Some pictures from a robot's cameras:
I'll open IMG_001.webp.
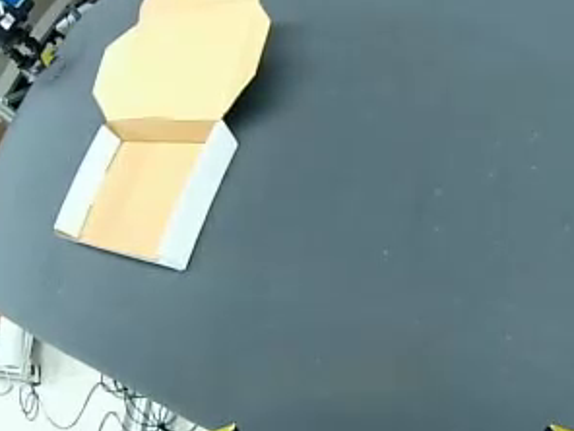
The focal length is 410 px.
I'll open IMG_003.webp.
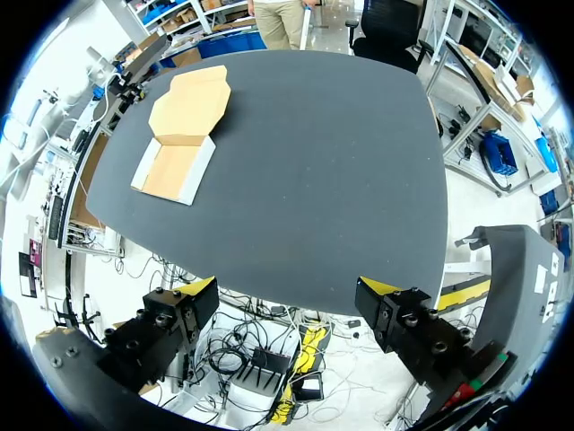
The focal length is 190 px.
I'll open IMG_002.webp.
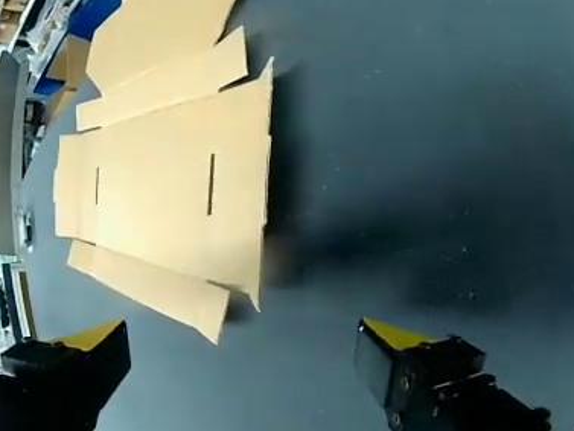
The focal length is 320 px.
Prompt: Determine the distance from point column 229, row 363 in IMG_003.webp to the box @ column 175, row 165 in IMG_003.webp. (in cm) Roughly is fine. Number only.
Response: 107

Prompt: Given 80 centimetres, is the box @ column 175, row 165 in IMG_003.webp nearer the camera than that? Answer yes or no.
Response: Yes

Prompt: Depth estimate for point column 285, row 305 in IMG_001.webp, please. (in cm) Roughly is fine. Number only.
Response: 33

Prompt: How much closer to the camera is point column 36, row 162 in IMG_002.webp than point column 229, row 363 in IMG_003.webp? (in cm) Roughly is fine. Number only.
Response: 32

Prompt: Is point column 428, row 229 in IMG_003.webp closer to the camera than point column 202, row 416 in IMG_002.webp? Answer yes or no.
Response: No

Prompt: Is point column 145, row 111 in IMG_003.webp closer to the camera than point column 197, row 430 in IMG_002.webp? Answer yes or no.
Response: No

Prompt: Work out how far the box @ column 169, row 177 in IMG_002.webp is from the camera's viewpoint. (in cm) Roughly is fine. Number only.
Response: 25

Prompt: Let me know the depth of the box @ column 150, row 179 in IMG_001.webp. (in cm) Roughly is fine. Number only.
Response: 46

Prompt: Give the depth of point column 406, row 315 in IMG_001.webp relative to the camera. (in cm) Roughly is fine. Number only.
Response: 29

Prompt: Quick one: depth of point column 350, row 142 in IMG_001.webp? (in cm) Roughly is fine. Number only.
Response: 37

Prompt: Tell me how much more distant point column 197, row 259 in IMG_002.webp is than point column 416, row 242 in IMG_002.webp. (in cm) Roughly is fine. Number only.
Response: 8

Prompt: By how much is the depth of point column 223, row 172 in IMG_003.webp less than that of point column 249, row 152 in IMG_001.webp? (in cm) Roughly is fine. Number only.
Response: 6

